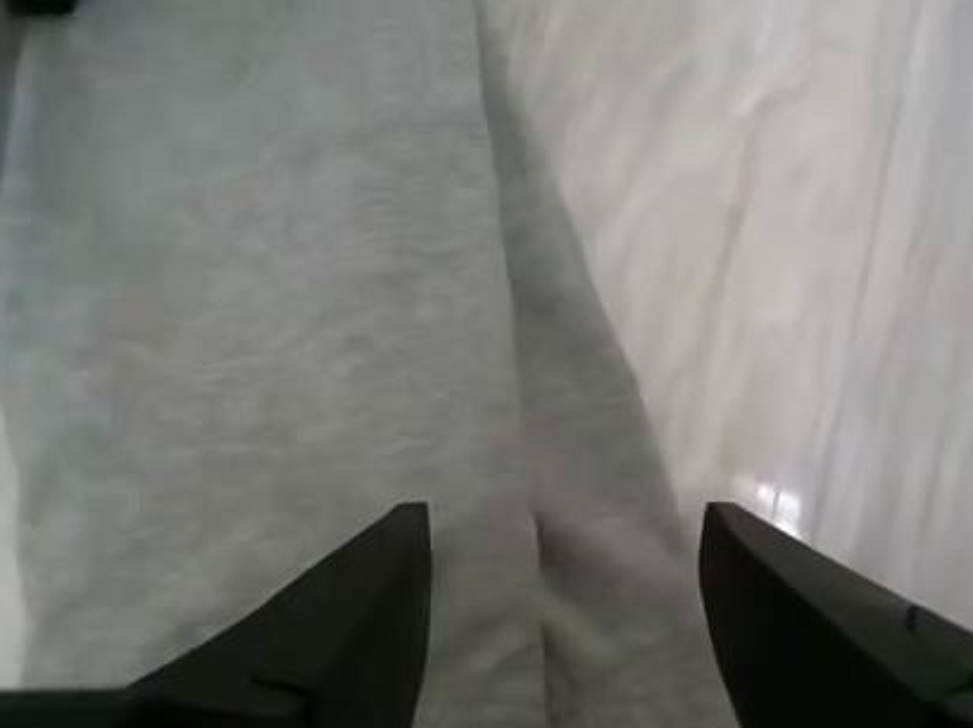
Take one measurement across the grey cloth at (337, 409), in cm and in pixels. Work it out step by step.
Real size ≈ 11.7 cm
Edge pixels: (22, 536), (598, 304)
Size in pixels = √((598 − 22)² + (536 − 304)²) = 621 px
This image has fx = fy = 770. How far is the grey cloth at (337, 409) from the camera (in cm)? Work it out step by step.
Distance from the camera = focal length × real size / size in pixels = 770 × 11.7 / 621 = 14.5 cm
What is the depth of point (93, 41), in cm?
16.4
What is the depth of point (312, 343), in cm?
14.4
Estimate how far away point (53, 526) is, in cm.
14.3
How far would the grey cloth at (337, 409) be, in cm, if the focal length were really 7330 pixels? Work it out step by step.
Distance from the camera = focal length × real size / size in pixels = 7330 × 11.7 / 621 = 138.1 cm
